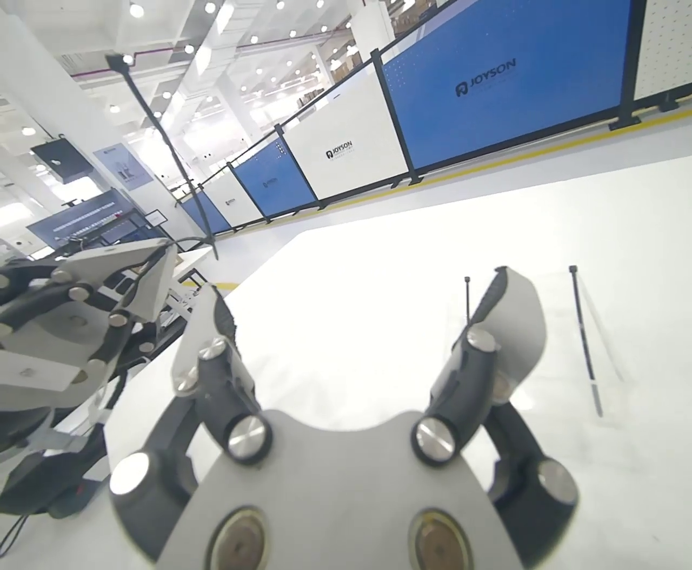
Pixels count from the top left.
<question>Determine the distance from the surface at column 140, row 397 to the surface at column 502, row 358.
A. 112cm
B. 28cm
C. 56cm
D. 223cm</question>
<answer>C</answer>
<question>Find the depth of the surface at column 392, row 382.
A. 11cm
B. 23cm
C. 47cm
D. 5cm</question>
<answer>B</answer>
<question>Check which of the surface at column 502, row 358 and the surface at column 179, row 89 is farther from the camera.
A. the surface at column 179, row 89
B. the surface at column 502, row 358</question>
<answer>A</answer>
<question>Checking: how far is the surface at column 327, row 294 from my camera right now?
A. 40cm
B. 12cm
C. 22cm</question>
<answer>A</answer>
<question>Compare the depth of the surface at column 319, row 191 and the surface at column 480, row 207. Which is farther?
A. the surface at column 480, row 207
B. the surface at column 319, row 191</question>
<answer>B</answer>
